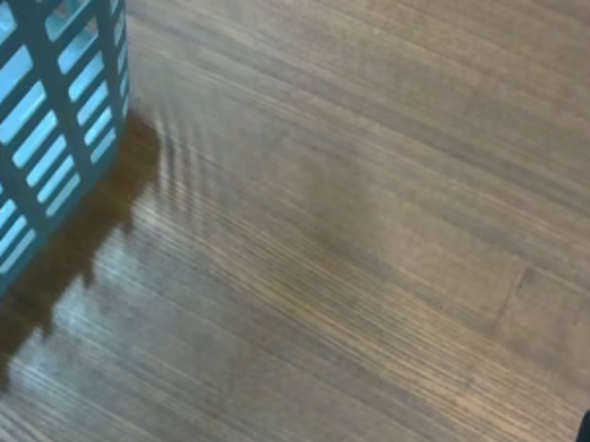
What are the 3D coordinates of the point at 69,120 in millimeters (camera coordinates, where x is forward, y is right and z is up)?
(270, -98, 43)

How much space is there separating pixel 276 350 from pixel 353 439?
6.2 centimetres

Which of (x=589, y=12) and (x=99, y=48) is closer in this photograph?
(x=99, y=48)

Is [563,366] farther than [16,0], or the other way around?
[563,366]

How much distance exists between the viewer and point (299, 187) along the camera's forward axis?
38.9cm

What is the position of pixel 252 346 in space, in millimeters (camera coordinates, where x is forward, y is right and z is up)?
(352, -24, -70)

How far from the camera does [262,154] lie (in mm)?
395

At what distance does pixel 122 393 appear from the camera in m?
0.336

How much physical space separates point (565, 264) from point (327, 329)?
0.149 m

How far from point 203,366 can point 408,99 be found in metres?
0.213

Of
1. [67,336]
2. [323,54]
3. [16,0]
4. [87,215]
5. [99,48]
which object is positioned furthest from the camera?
[323,54]

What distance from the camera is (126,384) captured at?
0.338 m

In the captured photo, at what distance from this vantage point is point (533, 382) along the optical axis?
0.360m

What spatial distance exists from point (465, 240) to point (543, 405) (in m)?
0.101

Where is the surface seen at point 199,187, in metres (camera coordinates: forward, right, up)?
(0.383, -0.058, 0.020)

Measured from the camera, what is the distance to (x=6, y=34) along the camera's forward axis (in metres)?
0.194

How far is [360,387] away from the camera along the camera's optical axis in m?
0.350

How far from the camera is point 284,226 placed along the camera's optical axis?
37.9 centimetres

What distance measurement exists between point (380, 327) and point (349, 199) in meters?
0.079

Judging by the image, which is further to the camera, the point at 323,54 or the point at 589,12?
the point at 589,12

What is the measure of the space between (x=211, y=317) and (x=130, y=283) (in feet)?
0.164

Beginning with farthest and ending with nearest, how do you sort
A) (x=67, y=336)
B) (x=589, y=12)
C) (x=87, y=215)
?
(x=589, y=12)
(x=87, y=215)
(x=67, y=336)

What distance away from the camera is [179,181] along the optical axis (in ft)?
1.256
